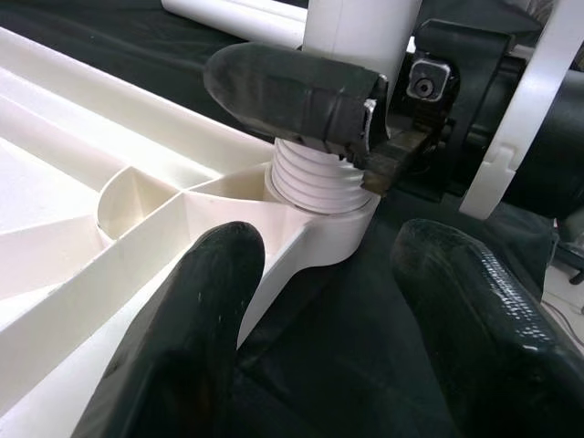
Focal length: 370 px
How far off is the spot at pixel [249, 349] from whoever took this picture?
0.153 m
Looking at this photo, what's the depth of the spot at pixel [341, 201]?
0.152 m
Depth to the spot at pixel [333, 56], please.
0.112 m
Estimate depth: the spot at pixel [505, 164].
0.103 m
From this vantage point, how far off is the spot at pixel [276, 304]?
0.169 m
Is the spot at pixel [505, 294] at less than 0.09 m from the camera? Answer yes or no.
yes
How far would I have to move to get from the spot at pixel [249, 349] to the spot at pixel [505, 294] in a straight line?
0.113 m
